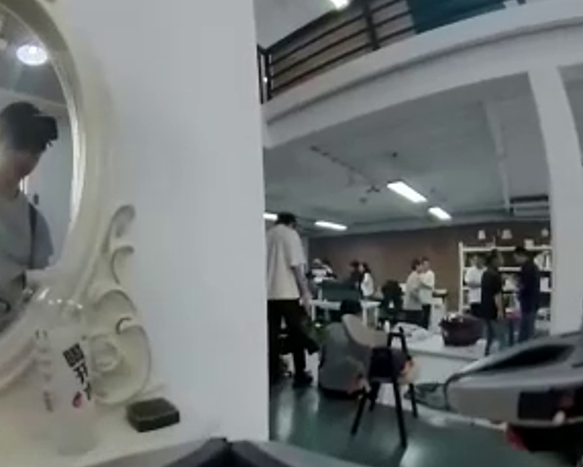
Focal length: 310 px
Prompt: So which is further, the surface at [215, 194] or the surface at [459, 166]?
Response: surface at [459, 166]

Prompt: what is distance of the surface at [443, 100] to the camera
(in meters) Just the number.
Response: 2.43

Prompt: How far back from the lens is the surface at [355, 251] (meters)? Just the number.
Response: 5.61

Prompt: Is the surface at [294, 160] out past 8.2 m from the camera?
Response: no

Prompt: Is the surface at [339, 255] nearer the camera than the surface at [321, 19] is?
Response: no

